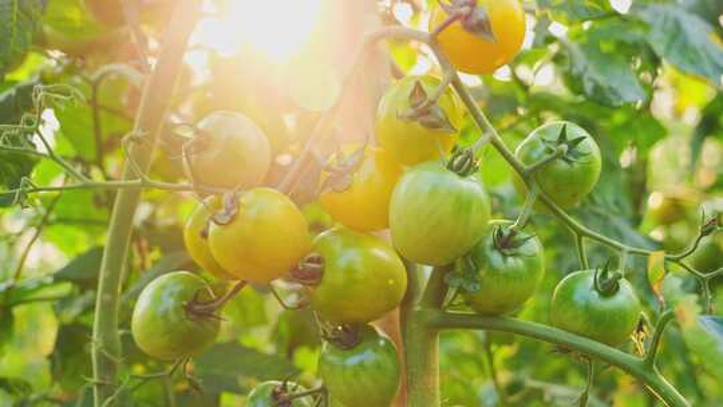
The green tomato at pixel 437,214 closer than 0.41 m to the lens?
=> Nope.
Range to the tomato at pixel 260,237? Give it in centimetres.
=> 81.6 cm.
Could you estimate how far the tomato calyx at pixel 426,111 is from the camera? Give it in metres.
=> 0.817 m.
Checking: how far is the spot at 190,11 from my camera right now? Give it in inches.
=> 40.1 in.
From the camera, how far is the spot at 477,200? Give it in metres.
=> 0.803 m.
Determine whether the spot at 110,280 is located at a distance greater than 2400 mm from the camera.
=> Nope.
